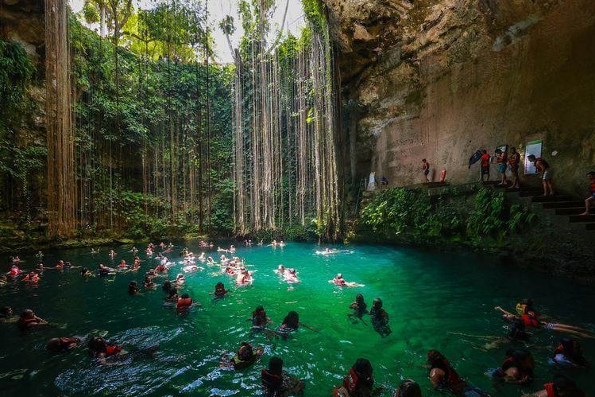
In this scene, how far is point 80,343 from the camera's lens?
4713 millimetres

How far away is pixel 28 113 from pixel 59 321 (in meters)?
10.7

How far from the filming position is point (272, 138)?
40.8 ft

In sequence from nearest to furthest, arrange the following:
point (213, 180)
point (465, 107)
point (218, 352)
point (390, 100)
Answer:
point (218, 352) → point (465, 107) → point (390, 100) → point (213, 180)

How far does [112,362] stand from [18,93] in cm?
1311

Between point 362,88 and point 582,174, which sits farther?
point 362,88

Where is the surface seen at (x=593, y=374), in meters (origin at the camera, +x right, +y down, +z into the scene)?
(3.09, 1.83, 2.99)

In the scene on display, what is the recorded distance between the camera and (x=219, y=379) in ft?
11.7

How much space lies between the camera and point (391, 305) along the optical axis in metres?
5.78

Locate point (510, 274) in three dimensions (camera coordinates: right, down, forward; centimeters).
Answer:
(501, 176, 687)

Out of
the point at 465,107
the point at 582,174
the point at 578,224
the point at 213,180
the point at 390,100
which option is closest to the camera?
the point at 578,224

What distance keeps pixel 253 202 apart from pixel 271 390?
10.7 metres

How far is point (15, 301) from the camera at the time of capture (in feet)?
22.7

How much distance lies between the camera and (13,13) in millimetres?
12645

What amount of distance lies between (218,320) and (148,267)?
6.21 meters

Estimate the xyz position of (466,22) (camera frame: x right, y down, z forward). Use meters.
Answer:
(6.06, -6.25, 10.61)

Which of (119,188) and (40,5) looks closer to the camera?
(40,5)

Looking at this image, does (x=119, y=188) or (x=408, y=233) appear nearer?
(x=408, y=233)

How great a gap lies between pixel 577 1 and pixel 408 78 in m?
6.30

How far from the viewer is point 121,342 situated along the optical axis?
4.73 metres

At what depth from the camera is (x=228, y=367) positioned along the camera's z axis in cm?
383

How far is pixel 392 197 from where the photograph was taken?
1242 centimetres

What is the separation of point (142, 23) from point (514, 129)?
18.5m
